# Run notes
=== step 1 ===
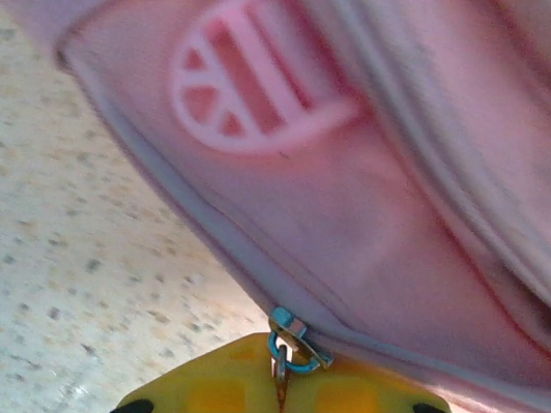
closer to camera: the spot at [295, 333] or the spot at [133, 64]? the spot at [295, 333]
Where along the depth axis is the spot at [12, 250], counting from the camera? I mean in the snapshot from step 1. ~0.119 m
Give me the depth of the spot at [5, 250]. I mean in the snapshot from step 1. ~0.119 m
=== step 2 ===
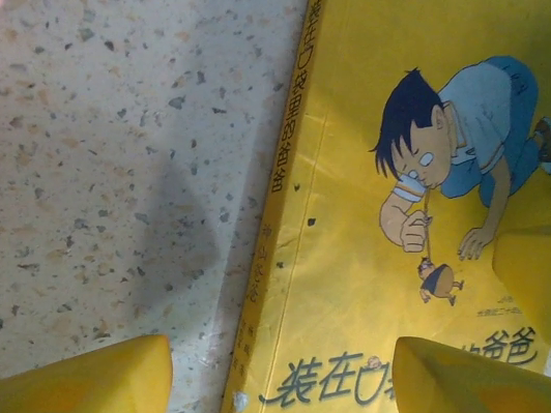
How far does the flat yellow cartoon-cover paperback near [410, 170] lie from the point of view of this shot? ~0.135 m
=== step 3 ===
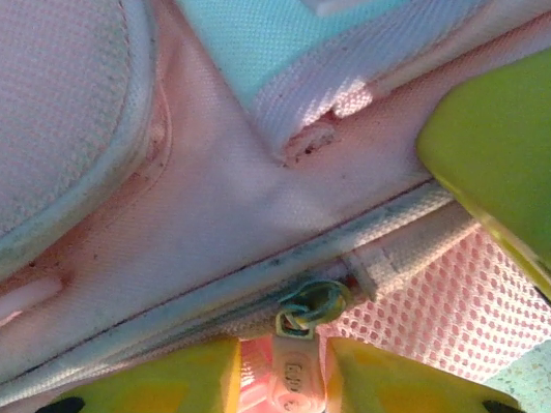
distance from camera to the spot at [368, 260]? ~0.078 m
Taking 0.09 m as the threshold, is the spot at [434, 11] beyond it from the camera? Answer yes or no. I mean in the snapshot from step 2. yes
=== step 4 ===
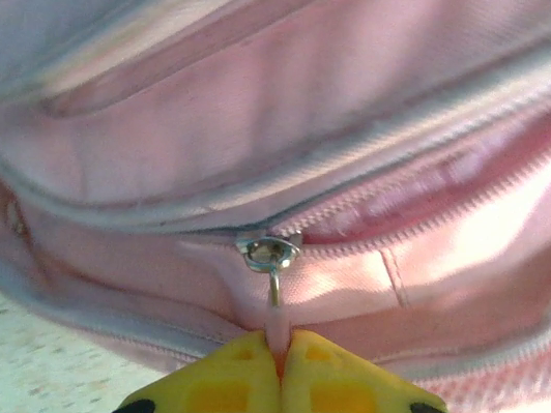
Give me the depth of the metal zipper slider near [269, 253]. ~0.108 m
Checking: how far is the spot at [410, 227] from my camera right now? ~0.108 m
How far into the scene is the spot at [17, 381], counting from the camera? ~0.171 m
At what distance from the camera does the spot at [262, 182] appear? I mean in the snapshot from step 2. ~0.124 m
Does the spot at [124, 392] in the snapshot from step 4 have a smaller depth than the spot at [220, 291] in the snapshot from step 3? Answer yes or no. no
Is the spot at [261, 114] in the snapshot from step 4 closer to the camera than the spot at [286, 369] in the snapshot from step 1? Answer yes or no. no
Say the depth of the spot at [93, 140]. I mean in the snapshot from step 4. ~0.124 m
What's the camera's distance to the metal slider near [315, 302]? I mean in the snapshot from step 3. ~0.080 m
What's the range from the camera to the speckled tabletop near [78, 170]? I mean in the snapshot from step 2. ~0.100 m
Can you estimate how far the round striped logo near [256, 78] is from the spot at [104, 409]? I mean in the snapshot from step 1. ~0.113 m
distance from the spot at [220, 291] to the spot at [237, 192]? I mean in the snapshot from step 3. ~0.019 m
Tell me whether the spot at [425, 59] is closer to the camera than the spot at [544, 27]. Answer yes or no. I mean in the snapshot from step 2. yes
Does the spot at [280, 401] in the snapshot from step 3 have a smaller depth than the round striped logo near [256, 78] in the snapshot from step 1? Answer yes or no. yes
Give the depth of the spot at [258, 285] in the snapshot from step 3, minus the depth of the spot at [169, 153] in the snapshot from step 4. -0.038 m
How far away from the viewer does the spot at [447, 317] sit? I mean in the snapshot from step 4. ~0.122 m
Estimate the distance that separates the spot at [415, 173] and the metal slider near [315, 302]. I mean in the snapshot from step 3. ~0.032 m
